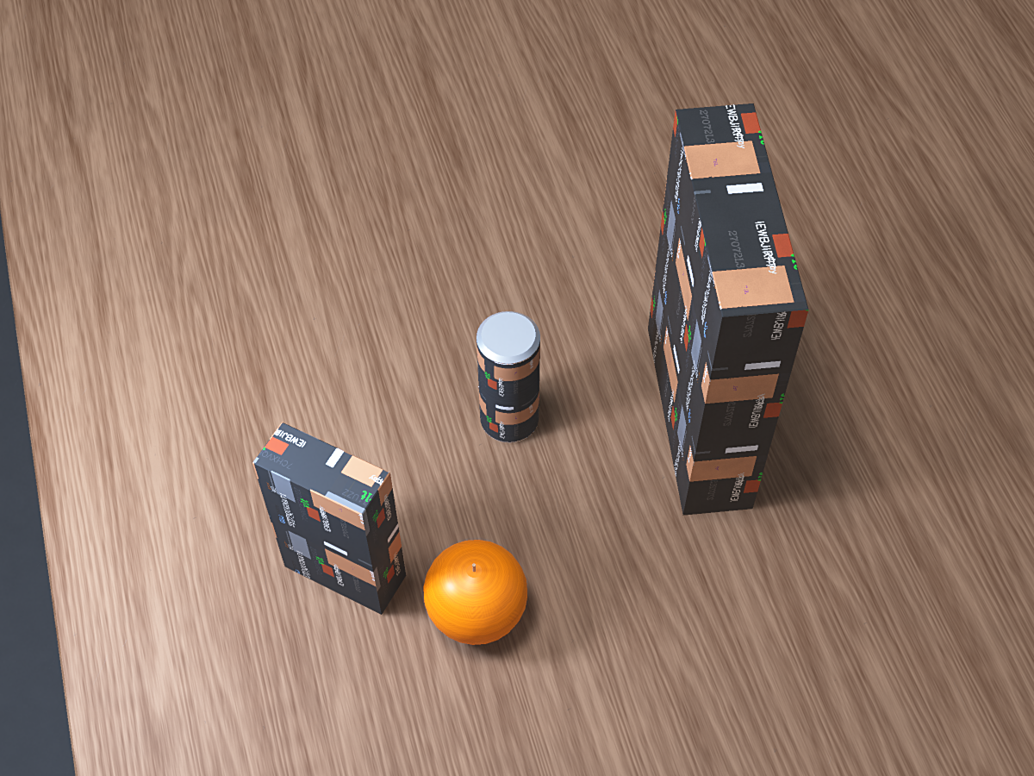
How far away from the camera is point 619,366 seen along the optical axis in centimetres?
133.3

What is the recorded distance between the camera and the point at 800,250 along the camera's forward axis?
1408 mm

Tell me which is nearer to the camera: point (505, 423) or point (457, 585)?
point (457, 585)

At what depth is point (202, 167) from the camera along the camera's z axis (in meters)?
1.469

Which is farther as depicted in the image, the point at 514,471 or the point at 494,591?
the point at 514,471

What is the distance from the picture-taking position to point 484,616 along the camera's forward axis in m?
1.127

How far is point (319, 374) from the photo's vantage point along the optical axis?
1.329 meters

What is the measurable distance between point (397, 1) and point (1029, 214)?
715 millimetres

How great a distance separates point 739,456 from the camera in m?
1.170

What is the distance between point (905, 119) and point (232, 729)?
35.97 inches

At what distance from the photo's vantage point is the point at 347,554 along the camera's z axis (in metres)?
1.126

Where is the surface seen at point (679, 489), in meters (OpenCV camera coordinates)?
(0.142, 0.088, 1.253)

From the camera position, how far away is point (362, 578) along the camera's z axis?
1.152 m

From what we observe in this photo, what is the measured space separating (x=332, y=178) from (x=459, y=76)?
19.2 centimetres

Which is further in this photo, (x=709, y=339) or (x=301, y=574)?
(x=301, y=574)

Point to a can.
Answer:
(508, 376)

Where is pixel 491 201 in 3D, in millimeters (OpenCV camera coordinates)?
(-26, -187, 1443)
